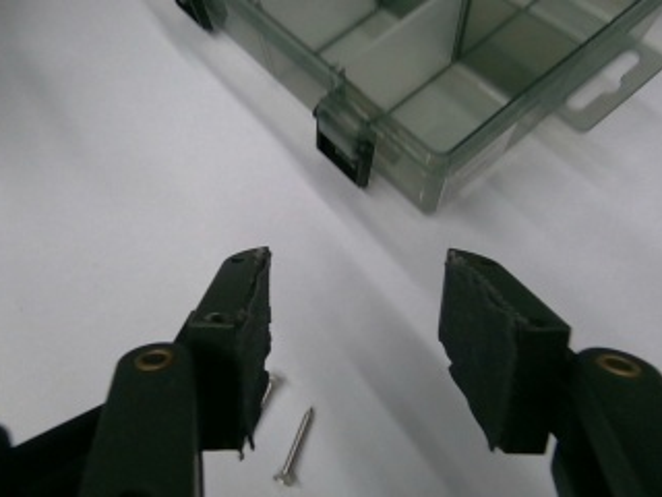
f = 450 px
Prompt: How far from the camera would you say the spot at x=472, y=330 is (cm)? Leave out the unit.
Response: 8.6

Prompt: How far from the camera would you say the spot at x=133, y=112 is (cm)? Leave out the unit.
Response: 20.5

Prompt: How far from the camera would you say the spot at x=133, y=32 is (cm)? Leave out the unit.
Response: 22.5

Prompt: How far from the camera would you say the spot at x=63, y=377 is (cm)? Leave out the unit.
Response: 16.1

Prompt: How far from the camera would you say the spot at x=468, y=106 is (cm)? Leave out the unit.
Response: 18.6

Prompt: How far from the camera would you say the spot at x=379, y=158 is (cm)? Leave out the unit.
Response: 16.2

